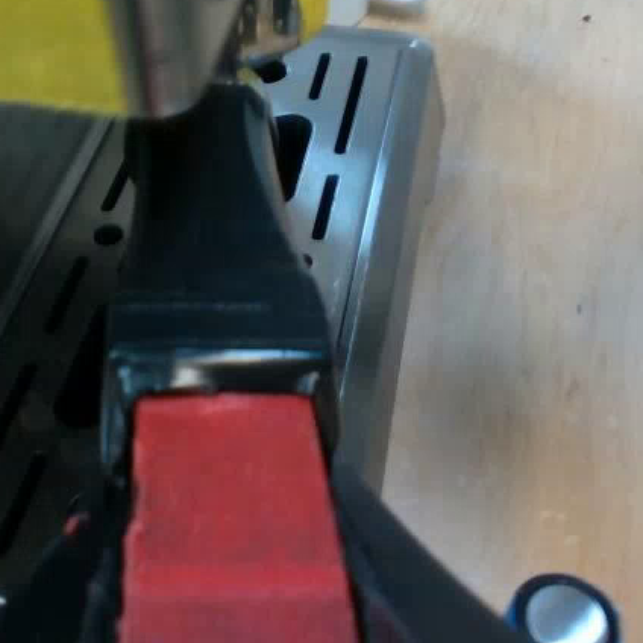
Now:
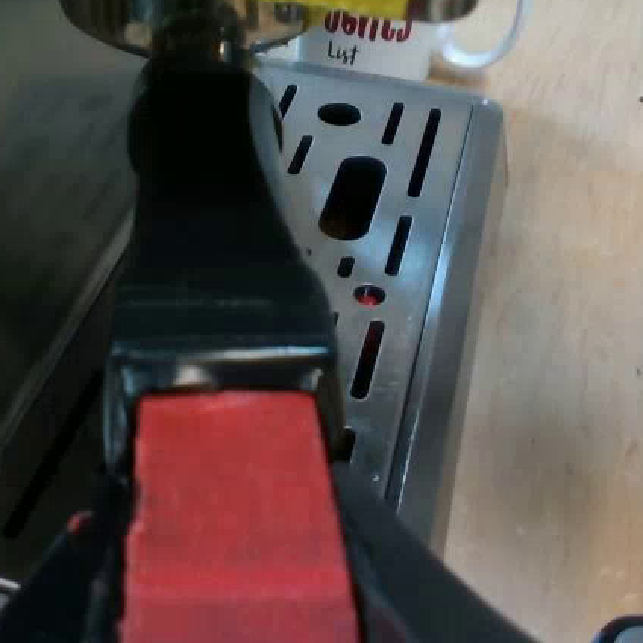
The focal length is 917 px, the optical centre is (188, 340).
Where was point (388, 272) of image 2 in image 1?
[315, 236]
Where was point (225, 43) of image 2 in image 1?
moved
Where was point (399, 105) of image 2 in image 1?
[326, 56]
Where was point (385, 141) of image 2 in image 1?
[312, 96]
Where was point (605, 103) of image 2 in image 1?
[549, 27]
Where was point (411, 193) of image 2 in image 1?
[338, 150]
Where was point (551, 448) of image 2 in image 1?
[491, 394]
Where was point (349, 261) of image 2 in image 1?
hidden
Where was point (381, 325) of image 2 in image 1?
hidden
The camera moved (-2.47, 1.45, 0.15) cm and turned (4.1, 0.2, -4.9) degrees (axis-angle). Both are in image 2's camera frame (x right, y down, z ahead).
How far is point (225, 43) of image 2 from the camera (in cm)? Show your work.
Match in image 1: it moved, so can't triangulate
Depth ≈ 16.8 cm
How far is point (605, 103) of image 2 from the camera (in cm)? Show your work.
Match in image 1: (549, 27)
Lens distortion: small
With the camera's turn undone = (549, 27) rotated by (-4.1, -0.2, 4.9) degrees = (560, 130)
Parallax in x = 560 − 605 = -45 px
Pixels from centre = 560 − 188 = 372 px
Depth = (focal length × move right − pixels from centre × move ahead) / parallax = (917 × (-2.47) − 372 × 0.15) / (-45) = (-2264.99 − 55.8) / (-45) = -2320.79 / (-45) = 51.6 cm
